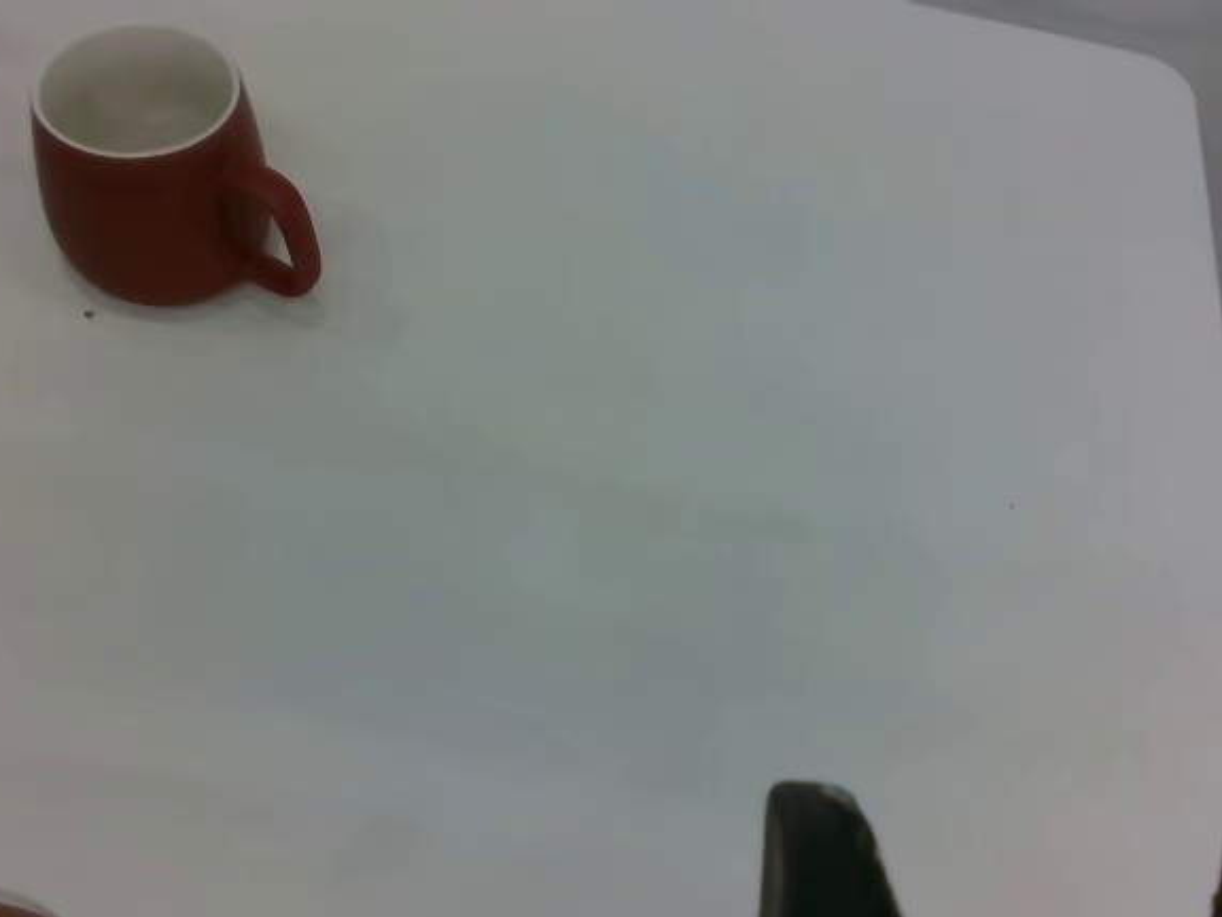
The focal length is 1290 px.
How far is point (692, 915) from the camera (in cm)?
46.6
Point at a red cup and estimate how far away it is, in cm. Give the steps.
Position in the image: (151, 187)
Edges: (40, 195), (263, 150)
Size in the image = sqrt((263 - 40)**2 + (195 - 150)**2) = 227 px
Actual size ~ 9.3 cm
Distance = focal length * actual size / size in the image = 1290 * 9.3 / 227 = 52.9 cm
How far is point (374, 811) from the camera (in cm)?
47.5
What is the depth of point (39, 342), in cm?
56.8
